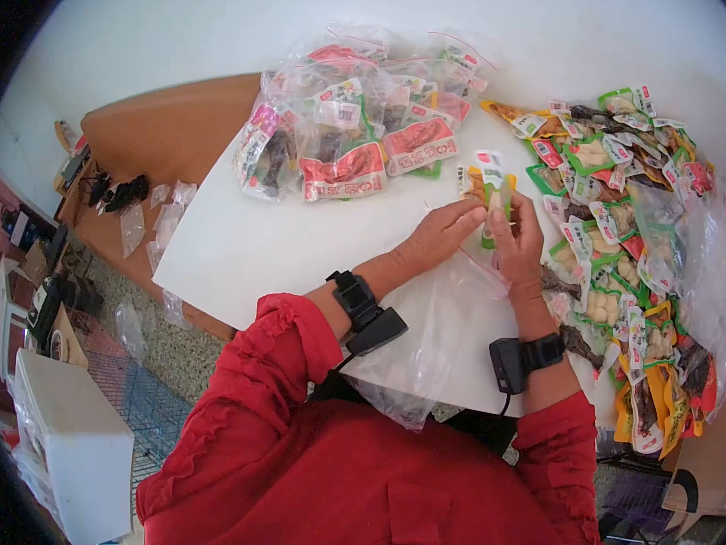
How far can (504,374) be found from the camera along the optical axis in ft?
0.927

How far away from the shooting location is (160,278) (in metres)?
0.397

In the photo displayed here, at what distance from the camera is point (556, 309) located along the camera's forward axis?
314 mm

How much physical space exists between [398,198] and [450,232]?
5.17 inches

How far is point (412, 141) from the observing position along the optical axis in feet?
1.350

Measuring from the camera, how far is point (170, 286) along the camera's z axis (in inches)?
15.32

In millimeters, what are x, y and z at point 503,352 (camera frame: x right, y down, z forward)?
(162, 94, 286)

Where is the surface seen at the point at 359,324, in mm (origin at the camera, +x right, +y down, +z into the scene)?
(-5, 60, 318)

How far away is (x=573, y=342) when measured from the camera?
0.987ft

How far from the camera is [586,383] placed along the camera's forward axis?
28.5 centimetres

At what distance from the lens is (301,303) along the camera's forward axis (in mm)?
293

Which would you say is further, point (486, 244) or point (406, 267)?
point (486, 244)

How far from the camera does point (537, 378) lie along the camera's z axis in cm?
27.5

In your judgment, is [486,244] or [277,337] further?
[486,244]

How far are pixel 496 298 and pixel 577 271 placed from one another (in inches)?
5.49

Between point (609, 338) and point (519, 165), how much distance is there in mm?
340

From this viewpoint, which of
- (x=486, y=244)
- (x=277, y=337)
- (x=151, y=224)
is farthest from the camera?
(x=151, y=224)

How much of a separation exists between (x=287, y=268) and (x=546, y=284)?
0.366m

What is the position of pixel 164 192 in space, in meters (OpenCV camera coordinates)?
(-0.942, -0.365, 1.025)

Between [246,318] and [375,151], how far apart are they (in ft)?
0.973

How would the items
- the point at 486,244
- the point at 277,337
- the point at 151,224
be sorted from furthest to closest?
the point at 151,224, the point at 486,244, the point at 277,337

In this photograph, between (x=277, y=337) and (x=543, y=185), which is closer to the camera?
(x=277, y=337)

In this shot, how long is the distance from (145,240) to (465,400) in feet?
4.545
